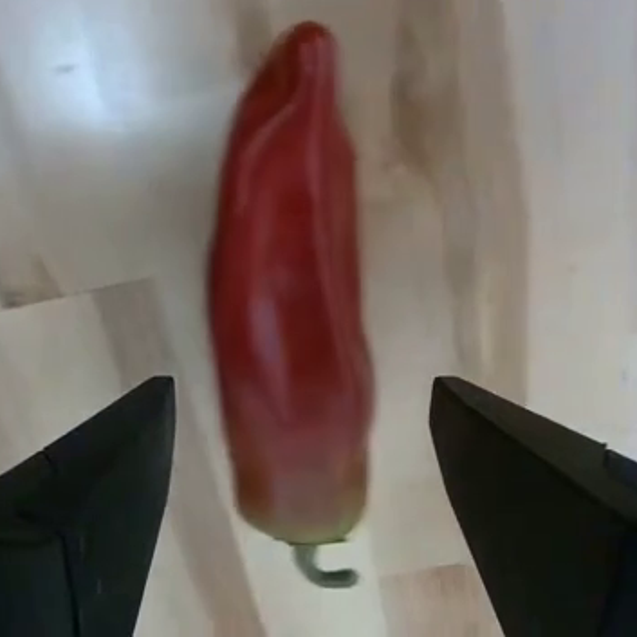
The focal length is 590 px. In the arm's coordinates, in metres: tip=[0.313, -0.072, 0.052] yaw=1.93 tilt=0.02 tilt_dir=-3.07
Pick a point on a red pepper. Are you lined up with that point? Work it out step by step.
Red pepper: at (295, 369)
Going straight down, the gripper lands at: (306, 348)
Gap right in the image ≈ -0.003 m
Gap up in the image ≈ -0.005 m
Image right, in the arm's axes = (cos(yaw), sin(yaw)) = (cos(1.93), sin(1.93)) = (-0.352, 0.936)
Image up, in the arm's axes = (-sin(yaw), cos(yaw)) = (-0.936, -0.352)
Move = gap right * image right + gap up * image up = -0.003 * (-0.352, 0.936) + (-0.005) * (-0.936, -0.352) = (0.006, -0.001) m
New position = tip + move = (0.313, -0.072) + (0.006, -0.001) = (0.319, -0.073) m
Length of the move = sqrt(0.006^2 + (-0.001)^2) = 0.006 m
Lined up (within 0.02 m)? 0.006 < 0.02, so yes
